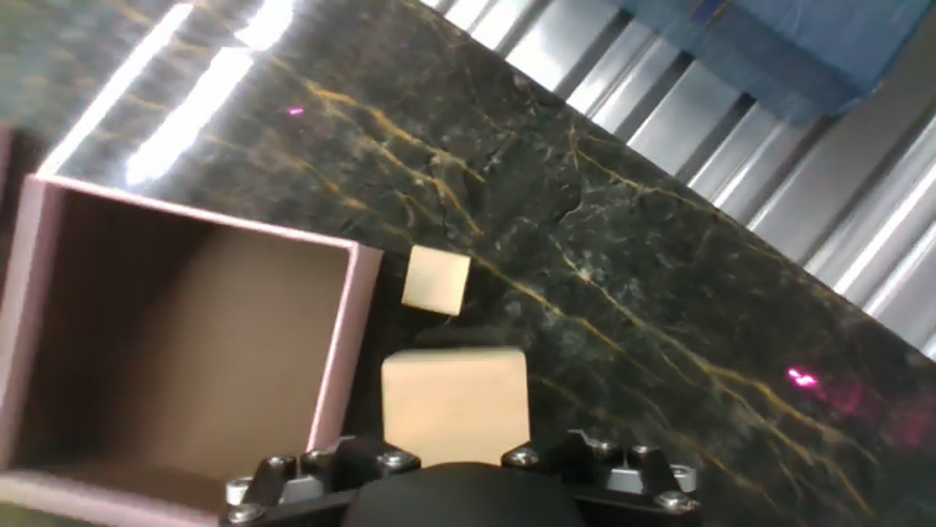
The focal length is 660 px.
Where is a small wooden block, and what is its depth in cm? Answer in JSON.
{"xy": [457, 404], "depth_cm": 27.1}
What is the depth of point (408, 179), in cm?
36.1
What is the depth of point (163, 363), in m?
0.359
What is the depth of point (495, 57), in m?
0.361
